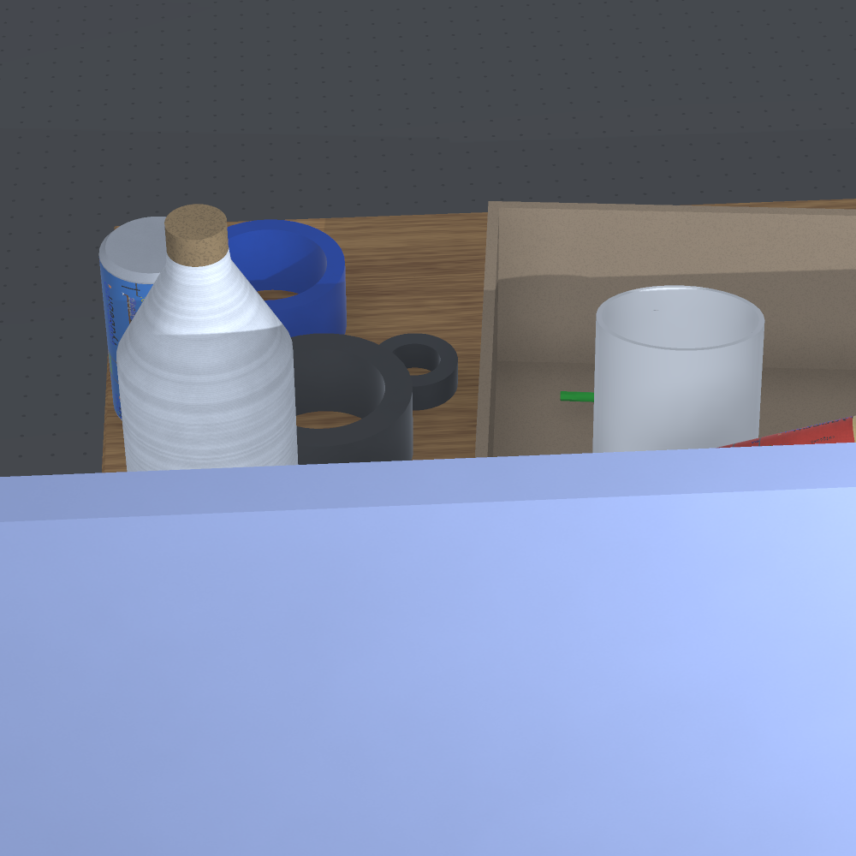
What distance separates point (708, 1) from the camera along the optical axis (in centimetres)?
354.1

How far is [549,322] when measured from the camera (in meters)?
1.742

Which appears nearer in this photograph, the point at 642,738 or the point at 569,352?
the point at 642,738

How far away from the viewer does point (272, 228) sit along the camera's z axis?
179.9 cm

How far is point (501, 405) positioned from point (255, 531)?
3.047 feet

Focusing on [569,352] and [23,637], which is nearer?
[23,637]

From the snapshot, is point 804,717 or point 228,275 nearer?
point 804,717

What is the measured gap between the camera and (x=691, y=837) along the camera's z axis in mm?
899

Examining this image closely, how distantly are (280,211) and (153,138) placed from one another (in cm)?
21.7

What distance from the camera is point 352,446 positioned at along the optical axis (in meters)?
1.633

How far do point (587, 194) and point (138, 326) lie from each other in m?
1.874

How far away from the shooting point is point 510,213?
169.2 centimetres

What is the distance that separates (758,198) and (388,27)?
0.569 m

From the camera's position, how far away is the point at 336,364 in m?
1.706

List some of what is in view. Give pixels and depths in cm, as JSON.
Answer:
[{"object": "mug", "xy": [676, 380], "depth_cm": 149.9}]

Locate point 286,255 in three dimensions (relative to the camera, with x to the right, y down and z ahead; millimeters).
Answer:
(-91, -111, 1809)

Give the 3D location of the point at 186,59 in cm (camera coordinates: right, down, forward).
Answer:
(-29.7, -45.2, 344.0)

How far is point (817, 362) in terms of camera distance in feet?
5.750
